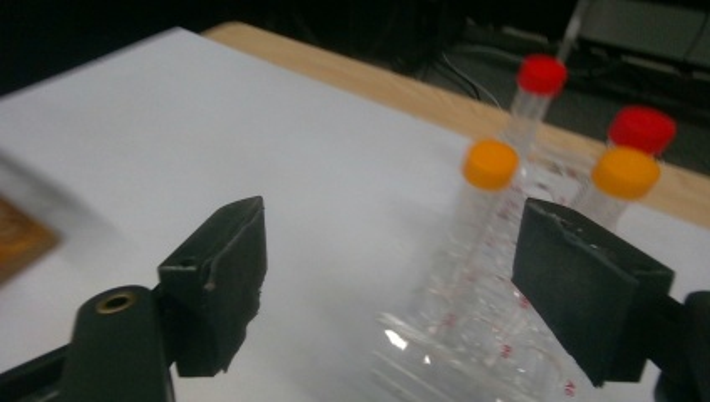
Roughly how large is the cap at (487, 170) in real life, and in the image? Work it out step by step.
Physical size ~ 2.1 cm
Opposite edges: (481, 188), (499, 141)
Apparent size = sqrt((499 - 481)**2 + (188 - 141)**2) = 50 px
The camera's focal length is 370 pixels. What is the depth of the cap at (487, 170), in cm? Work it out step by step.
Distance from the camera = focal length * physical size / apparent size = 370 * 2.1 / 50 = 15.5 cm
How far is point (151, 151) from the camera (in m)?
0.344
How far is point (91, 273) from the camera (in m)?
0.252
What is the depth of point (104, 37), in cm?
94.3
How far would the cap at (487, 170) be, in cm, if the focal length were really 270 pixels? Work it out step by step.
Distance from the camera = focal length * physical size / apparent size = 270 * 2.1 / 50 = 11.3 cm
